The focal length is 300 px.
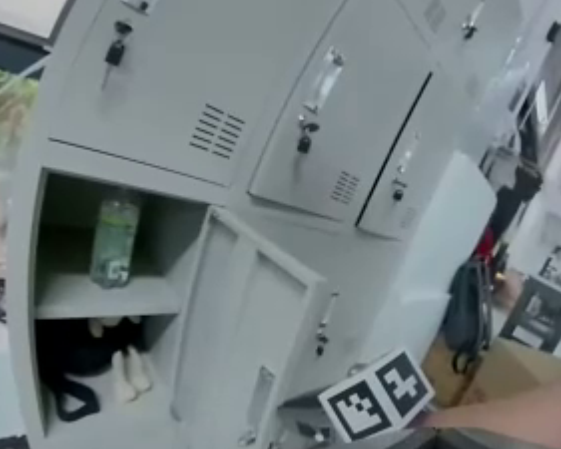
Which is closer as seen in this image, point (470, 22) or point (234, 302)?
point (234, 302)

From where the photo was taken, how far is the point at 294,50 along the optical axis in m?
0.48

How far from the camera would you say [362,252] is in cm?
77.6

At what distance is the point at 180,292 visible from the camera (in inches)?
24.29

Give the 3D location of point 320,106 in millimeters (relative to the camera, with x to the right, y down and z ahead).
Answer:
(59, -208, 541)

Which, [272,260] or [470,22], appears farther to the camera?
[470,22]

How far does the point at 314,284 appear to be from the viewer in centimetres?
33.9

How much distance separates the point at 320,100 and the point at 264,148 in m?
0.13

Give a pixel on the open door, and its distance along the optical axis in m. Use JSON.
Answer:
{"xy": [254, 322], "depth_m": 0.419}

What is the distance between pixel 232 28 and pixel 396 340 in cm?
100.8

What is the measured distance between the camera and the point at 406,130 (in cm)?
68.6

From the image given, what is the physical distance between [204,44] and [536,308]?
2105 mm

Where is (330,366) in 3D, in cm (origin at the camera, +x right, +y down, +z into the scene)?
(13.0, 44.0, 89.1)

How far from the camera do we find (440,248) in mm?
963

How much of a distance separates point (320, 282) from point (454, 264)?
3.279ft

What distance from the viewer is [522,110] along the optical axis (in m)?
2.60

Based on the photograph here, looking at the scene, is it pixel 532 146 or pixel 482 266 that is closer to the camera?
pixel 482 266

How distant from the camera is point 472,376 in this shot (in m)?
1.01
